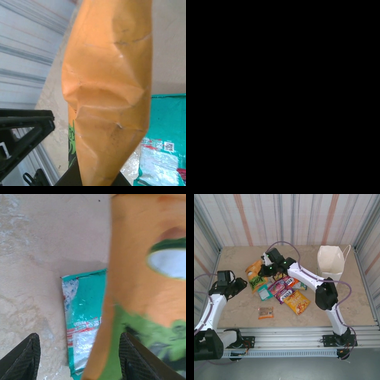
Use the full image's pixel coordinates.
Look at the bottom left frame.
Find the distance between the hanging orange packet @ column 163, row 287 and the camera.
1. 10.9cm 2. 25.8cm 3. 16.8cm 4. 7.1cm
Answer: 1. 10.9cm
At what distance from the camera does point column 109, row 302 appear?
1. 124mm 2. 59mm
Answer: 1. 124mm
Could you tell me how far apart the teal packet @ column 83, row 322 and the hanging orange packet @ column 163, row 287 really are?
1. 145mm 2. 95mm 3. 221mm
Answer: 1. 145mm
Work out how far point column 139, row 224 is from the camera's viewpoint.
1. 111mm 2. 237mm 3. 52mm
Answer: 1. 111mm
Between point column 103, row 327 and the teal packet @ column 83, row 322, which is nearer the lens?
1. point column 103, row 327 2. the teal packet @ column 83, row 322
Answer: 1. point column 103, row 327
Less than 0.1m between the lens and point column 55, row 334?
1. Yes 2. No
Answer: 2. No
